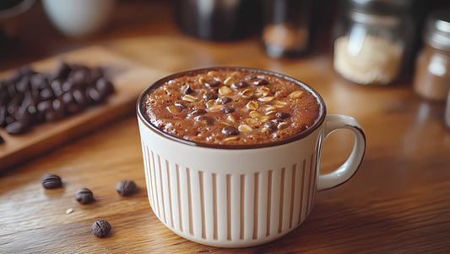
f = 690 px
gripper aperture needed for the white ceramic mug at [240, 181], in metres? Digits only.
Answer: 0.094
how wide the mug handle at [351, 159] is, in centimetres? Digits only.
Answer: 2.3
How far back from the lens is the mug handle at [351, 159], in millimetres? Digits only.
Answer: 396
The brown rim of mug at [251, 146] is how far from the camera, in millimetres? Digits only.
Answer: 344
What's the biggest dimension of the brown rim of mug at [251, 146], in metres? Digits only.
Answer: 0.099
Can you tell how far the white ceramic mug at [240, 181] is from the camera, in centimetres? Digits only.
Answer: 35.2
